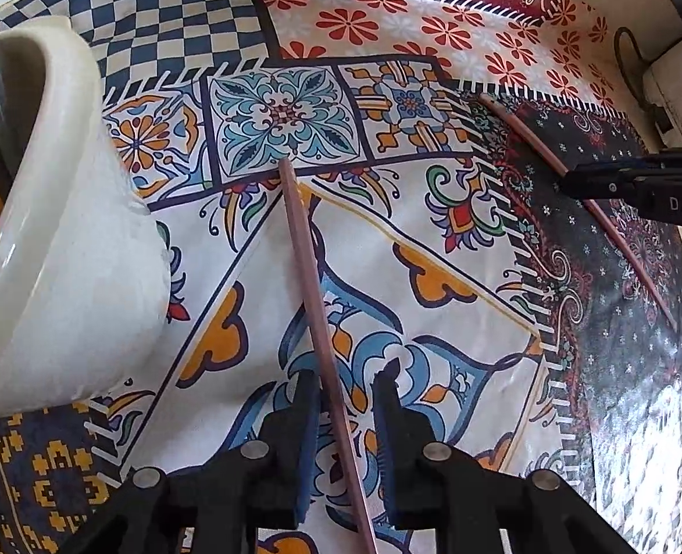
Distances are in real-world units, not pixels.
The vector from pixel 618,338 to pixel 479,433 has a length of 12 cm.
From the lens, pixel 479,433 is about 14 cm away.
Pixel 201,14 has a depth from the camera of 16 cm.
From the lens, pixel 423,153 is about 16 cm away.
